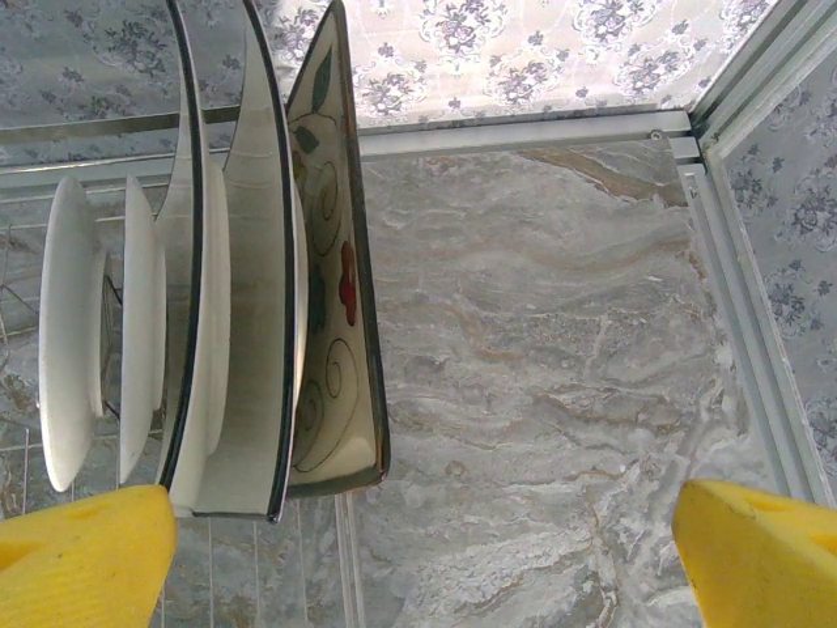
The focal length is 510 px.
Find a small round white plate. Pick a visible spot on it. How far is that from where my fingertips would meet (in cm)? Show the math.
Where the fingertips would meet: at (426, 508), depth ≈ 9.3 cm
Small round white plate: at (73, 255), depth ≈ 24.7 cm
Forward = object depth - fingertip depth = 24.7 - 9.3 = 15.4 cm
Right of the fingertips ≈ -17.0 cm
Down from the fingertips ≈ -6.4 cm
Total distance = √(forward² + right² + down²) = √(15.4² + (-17.0)² + (-6.4)²) = 23.8 cm
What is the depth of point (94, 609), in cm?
7.3
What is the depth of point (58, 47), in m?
0.350
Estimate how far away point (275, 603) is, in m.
0.346
